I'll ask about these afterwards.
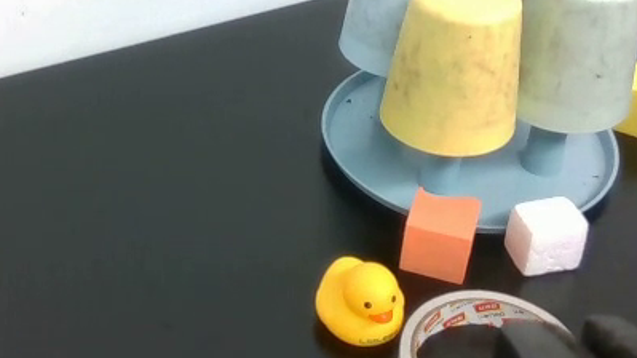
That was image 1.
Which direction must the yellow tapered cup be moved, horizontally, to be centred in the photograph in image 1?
Left.
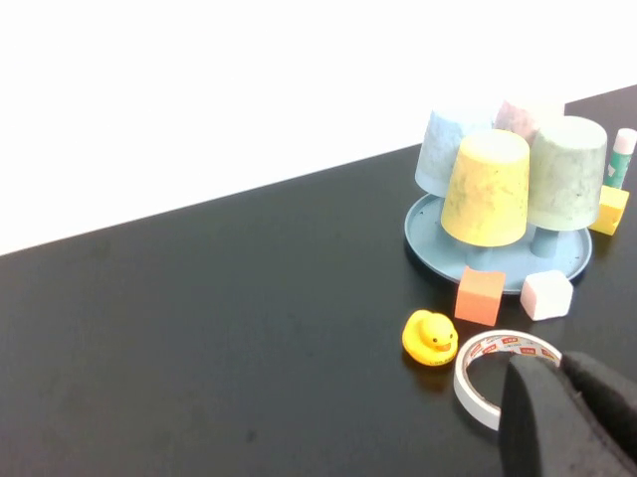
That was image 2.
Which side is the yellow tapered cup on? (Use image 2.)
Right.
